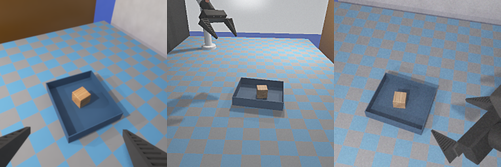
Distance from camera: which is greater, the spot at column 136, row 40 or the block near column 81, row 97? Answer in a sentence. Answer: Comparing the block near column 81, row 97 and the spot at column 136, row 40, the more distant object is the spot at column 136, row 40.
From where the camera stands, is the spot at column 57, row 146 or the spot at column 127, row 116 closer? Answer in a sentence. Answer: Between the spot at column 57, row 146 and the spot at column 127, row 116, the one closer to the camera is the spot at column 57, row 146.
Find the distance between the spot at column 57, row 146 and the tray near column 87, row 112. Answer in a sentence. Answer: The spot at column 57, row 146 and the tray near column 87, row 112 are 112 millimetres apart.
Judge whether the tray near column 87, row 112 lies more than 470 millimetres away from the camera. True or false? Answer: False.
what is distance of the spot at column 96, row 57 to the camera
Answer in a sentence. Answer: Seen from the camera, the spot at column 96, row 57 lies at a depth of 546 millimetres.
